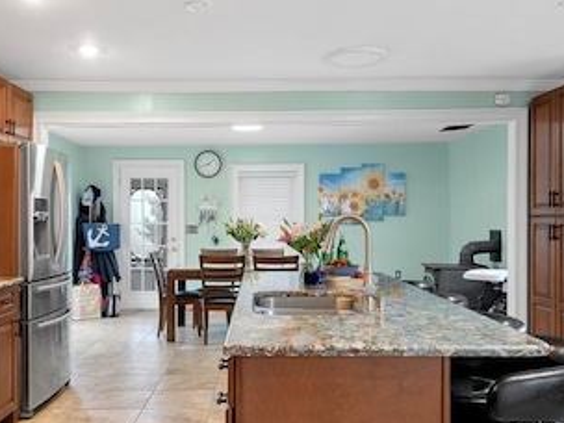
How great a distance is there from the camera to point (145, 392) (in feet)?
13.3

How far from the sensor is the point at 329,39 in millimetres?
3477

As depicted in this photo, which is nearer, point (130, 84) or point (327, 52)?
point (327, 52)

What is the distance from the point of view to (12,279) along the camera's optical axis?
11.0ft

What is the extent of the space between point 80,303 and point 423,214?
4.57 metres

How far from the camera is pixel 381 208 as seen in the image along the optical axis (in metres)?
7.86

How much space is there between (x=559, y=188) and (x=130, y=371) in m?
3.47

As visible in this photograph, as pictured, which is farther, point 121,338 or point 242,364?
point 121,338

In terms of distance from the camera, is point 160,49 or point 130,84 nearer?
point 160,49

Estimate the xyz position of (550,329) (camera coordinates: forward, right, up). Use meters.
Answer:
(4.15, 1.88, -0.84)

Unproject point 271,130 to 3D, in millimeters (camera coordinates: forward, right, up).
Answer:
(6830, -132, 936)

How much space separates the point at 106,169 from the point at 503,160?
16.2 ft

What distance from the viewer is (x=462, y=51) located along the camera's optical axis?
3.74 m

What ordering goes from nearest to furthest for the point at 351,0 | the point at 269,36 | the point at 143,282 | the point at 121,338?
the point at 351,0, the point at 269,36, the point at 121,338, the point at 143,282

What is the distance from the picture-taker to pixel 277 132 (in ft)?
22.9

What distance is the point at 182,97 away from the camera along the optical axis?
4.48 meters

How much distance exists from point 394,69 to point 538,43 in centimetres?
97

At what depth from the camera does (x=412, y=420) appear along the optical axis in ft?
5.28

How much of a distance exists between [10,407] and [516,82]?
13.6 ft

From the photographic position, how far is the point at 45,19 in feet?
9.98

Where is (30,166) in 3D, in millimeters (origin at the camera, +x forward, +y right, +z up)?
(3512, -1548, 276)

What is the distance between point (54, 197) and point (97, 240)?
11.6 feet

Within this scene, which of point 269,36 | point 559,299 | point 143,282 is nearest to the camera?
point 269,36
